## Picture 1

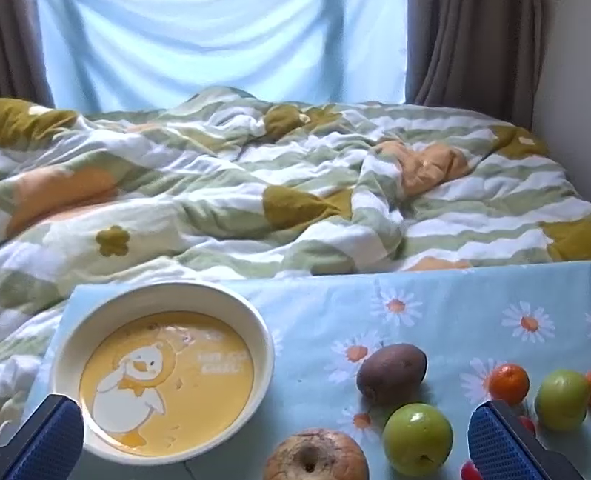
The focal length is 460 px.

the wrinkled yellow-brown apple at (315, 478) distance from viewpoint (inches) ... 10.1
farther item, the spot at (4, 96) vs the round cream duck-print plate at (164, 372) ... spot at (4, 96)
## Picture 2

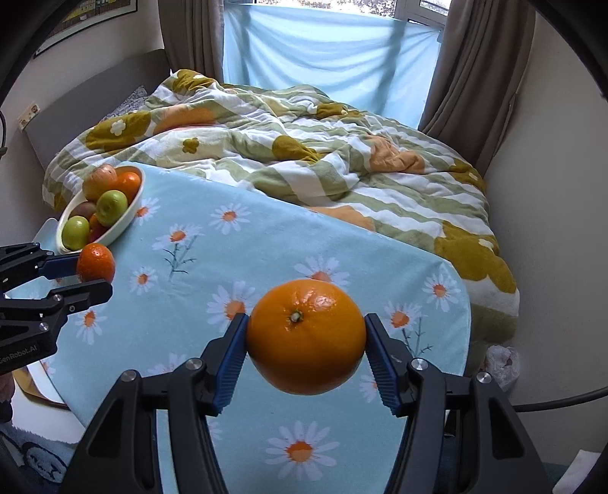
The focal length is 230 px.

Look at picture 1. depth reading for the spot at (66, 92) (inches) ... 58.6
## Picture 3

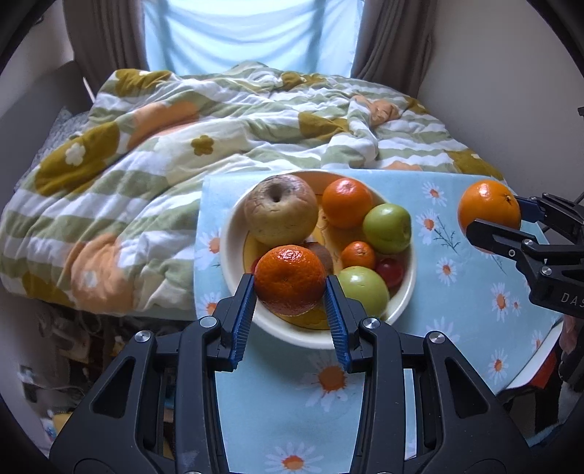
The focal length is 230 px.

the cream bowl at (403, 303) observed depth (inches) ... 7.1
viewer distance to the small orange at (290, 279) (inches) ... 4.1
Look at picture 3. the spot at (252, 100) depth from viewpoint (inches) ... 28.6
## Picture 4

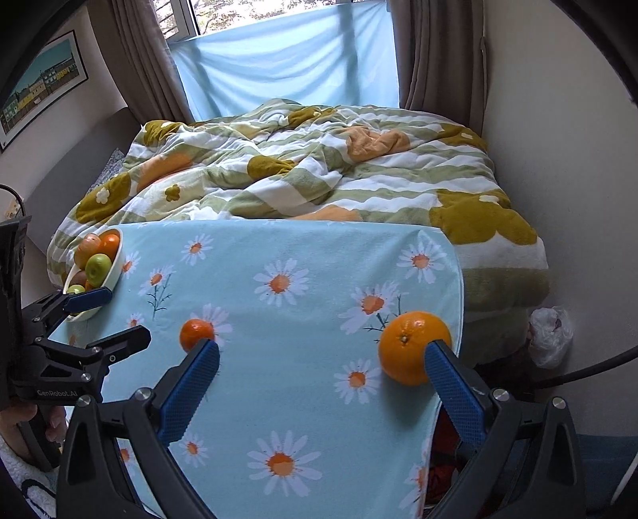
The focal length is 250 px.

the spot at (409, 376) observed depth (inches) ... 6.2
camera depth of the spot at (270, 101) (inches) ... 41.8
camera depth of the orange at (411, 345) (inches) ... 6.2
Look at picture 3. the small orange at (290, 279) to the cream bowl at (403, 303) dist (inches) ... 5.4
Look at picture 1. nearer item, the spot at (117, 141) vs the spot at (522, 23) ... spot at (117, 141)
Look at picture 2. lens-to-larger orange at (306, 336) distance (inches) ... 3.5
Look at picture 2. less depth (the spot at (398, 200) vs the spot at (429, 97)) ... spot at (398, 200)
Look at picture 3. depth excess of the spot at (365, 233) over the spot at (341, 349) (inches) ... 5.7
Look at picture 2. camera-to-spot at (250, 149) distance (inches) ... 26.5
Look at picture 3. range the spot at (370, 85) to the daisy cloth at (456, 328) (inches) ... 50.0
